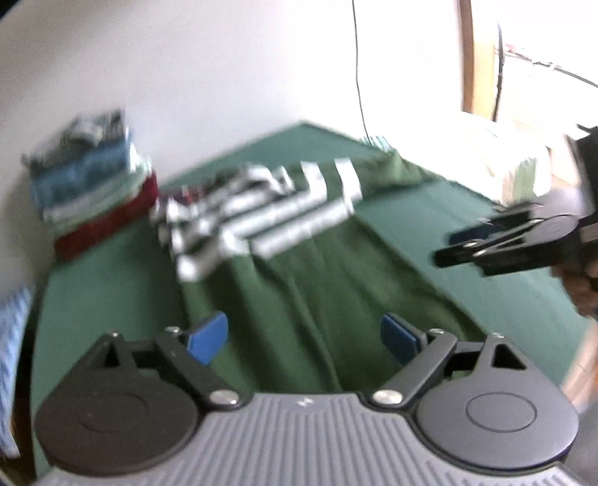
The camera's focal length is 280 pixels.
As seen in the photo, which lies farther from the camera: the spot at pixel (394, 188) or the green sweater seen at (299, 269)? Answer: spot at pixel (394, 188)
Which of the two, the spot at pixel (290, 28) or the green-covered table seen at (93, 284), is further from the camera? Answer: spot at pixel (290, 28)
In this image, which is closer: the spot at pixel (276, 250) or the spot at pixel (467, 180)? Answer: spot at pixel (276, 250)
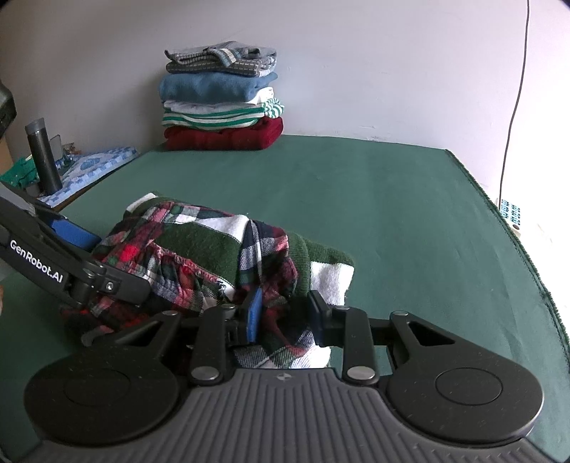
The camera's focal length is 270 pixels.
As seen in the photo, which lies farther from the camera: the plaid garment seen at (220, 249) or the blue patterned cloth seen at (88, 167)? Answer: blue patterned cloth
Which of the two, the spot at pixel (295, 253) or the spot at pixel (391, 242), is further from the camera? Answer: spot at pixel (391, 242)
In this image, which is closer: the spot at pixel (307, 105) or the spot at pixel (216, 281)? Answer: spot at pixel (216, 281)
